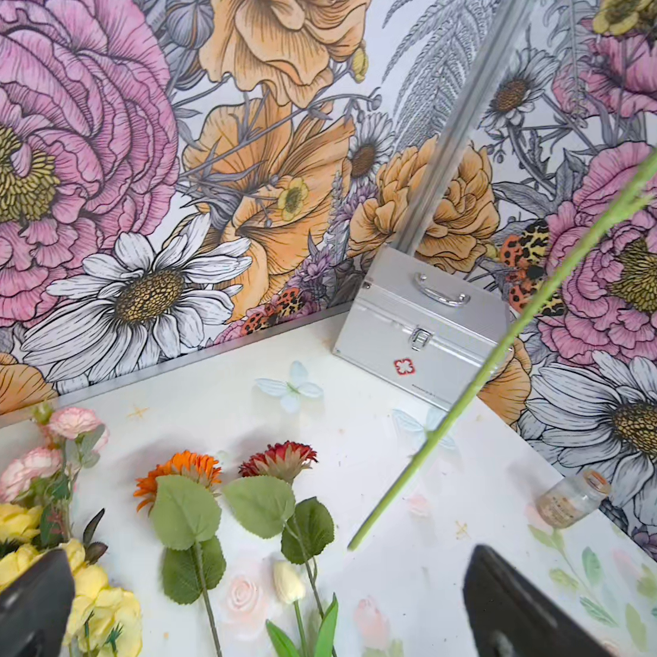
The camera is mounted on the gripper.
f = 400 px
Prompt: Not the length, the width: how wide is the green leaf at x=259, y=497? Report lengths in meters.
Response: 0.078 meters

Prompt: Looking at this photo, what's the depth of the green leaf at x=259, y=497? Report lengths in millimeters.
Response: 506 millimeters

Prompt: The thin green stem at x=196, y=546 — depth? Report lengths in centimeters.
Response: 44.7 centimeters

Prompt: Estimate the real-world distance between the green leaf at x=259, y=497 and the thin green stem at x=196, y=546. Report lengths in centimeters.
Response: 9.6 centimeters

